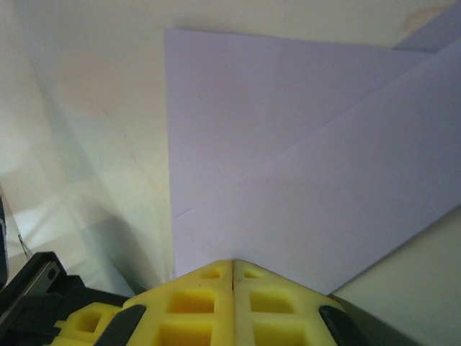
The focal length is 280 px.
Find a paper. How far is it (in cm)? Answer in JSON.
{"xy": [319, 212], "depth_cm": 6.6}
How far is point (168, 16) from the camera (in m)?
0.08
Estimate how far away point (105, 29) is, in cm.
10.9
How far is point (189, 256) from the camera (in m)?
0.12
